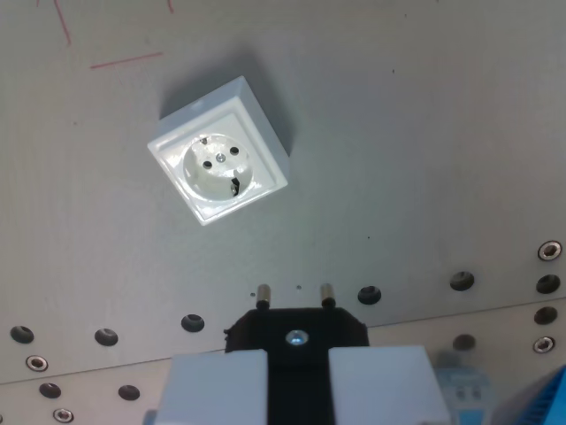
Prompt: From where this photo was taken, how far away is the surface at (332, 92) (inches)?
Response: Around 13.4 in.

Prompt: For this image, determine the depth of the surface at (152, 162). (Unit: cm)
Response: Around 36.0 cm.

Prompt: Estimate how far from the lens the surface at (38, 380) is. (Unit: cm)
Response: Around 44.7 cm.

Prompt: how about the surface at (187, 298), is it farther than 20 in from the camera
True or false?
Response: False.

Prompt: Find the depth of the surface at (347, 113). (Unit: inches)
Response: Around 13.6 in.

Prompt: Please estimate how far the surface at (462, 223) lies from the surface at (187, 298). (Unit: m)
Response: Around 0.211 m.

